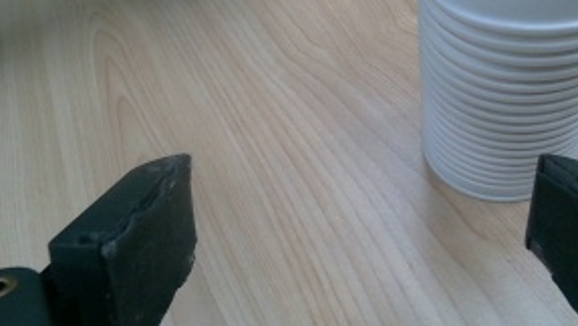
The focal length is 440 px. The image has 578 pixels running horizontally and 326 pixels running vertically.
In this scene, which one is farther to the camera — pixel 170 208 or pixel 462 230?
pixel 462 230

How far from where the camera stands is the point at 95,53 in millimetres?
336

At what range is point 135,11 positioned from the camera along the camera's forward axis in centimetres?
35.3

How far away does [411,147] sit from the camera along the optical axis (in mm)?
219

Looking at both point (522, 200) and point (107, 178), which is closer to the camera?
point (522, 200)

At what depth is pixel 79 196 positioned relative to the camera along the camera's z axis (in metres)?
0.261

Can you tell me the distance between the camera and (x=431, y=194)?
7.95 inches

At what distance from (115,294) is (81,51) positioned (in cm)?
32.0

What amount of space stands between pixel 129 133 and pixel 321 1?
0.155 meters

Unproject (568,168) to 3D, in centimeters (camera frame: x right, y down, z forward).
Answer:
(5.5, 0.1, 8.2)

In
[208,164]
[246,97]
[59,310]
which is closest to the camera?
[59,310]

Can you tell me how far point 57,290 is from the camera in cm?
6.9

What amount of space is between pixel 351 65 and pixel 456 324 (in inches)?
6.14

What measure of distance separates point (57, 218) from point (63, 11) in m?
0.212

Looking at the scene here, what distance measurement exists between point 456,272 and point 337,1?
0.200 meters

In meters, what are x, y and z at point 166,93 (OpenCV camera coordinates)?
(-0.079, -0.045, 0.290)

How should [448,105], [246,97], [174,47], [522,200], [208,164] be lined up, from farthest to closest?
[174,47] → [246,97] → [208,164] → [522,200] → [448,105]

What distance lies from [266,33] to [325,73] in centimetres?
6.1

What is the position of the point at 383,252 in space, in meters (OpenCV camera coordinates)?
(0.043, 0.040, 0.193)

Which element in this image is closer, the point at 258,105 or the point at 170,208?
the point at 170,208

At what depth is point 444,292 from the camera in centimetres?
17.7

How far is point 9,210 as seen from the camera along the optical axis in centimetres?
27.0

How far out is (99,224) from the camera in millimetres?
72
